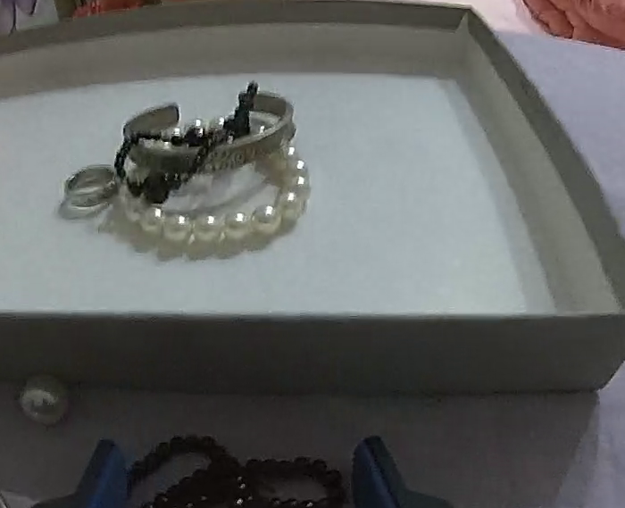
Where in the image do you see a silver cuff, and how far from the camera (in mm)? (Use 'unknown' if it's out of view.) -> [243, 130], 190 millimetres
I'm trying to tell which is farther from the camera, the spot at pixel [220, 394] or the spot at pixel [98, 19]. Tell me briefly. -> The spot at pixel [98, 19] is further away.
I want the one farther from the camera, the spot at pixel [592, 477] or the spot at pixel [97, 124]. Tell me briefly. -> The spot at pixel [97, 124] lies farther out.
